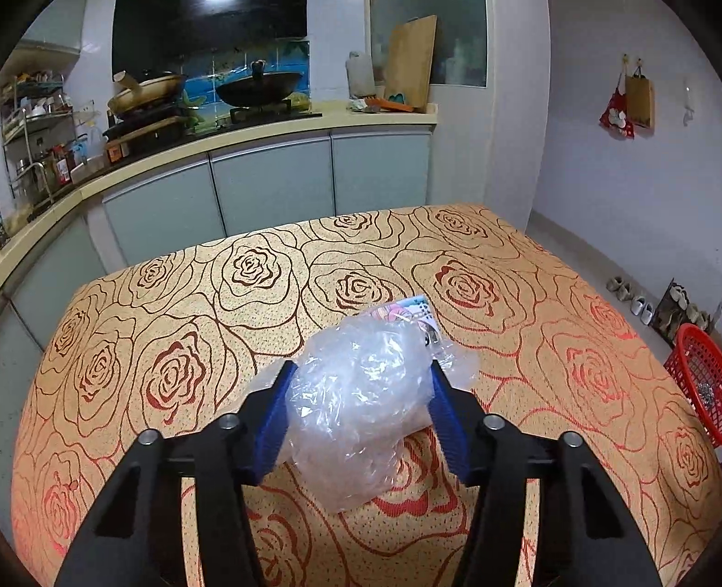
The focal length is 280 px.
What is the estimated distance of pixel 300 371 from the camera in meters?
0.101

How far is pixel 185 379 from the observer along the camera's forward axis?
0.171m

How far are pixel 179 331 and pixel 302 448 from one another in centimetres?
18.1

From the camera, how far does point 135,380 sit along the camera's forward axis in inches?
6.50

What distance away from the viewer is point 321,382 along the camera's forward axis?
0.095 meters

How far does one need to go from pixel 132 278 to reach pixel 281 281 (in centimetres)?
21.4

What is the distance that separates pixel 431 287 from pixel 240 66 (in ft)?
4.264

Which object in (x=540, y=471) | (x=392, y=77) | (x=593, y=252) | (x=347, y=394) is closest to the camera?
(x=540, y=471)

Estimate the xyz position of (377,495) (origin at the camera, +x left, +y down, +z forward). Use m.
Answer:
(-0.008, 0.095, 0.109)

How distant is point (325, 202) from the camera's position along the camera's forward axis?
2.870 feet

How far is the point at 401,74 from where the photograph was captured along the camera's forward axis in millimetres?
834

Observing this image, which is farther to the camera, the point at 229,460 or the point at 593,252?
the point at 593,252

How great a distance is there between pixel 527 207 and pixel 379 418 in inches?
43.12

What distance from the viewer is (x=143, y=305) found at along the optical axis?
23.6 centimetres

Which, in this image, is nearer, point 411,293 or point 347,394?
point 347,394

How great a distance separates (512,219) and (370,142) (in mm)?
572

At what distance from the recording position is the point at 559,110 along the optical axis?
1.345m

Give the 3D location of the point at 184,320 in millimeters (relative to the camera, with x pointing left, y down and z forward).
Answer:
(157, 24, 218)

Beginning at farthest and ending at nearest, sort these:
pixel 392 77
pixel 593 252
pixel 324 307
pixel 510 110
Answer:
pixel 593 252 → pixel 392 77 → pixel 510 110 → pixel 324 307

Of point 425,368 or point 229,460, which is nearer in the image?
point 229,460

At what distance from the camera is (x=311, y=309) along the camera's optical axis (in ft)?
0.751

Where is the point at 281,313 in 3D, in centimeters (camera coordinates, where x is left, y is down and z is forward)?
(6.4, 1.6, 22.5)

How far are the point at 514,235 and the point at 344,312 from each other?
0.263 m
